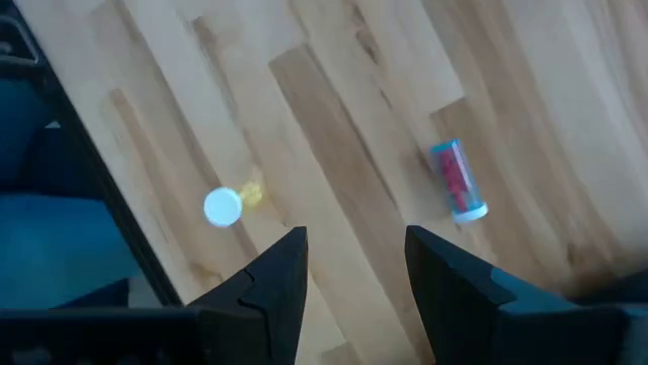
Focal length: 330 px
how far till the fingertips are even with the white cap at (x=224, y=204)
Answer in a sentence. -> Projected onto the approach axis, the distance from the fingertips to the white cap at (x=224, y=204) comes to 10.5 centimeters.
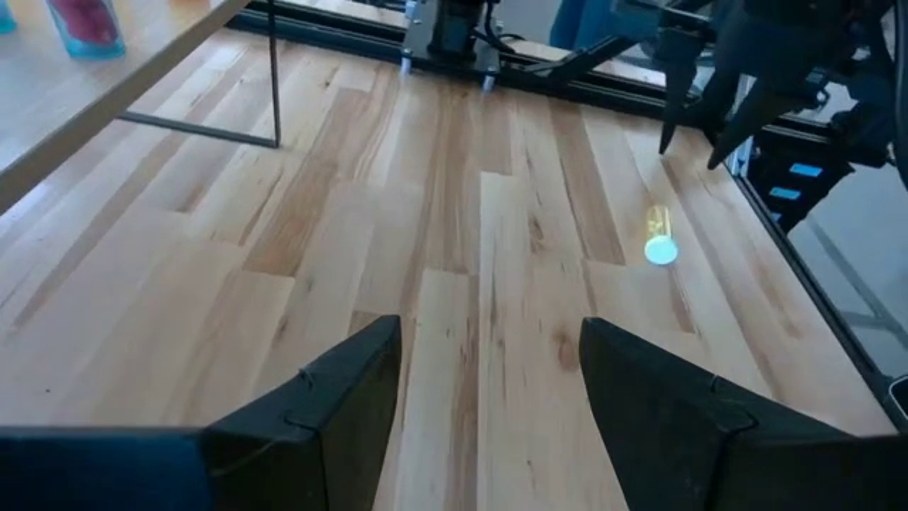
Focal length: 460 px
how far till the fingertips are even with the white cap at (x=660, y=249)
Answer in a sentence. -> Projected onto the approach axis, the distance from the fingertips to the white cap at (x=660, y=249) comes to 31.2 centimeters.
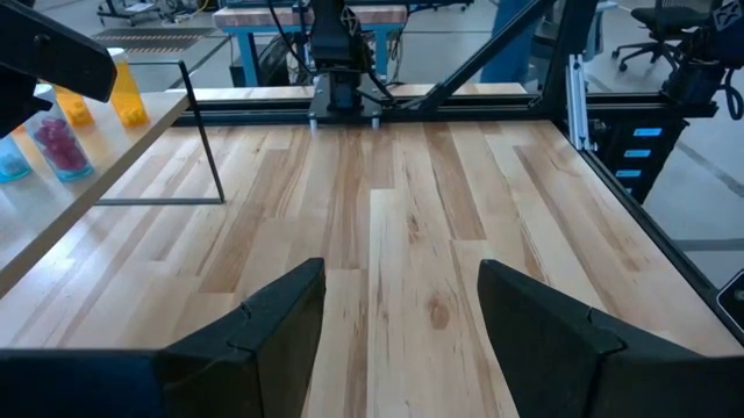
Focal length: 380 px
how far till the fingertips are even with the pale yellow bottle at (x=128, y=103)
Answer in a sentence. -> Projected onto the approach axis, the distance from the fingertips to the pale yellow bottle at (x=128, y=103) comes to 25.0 centimeters.
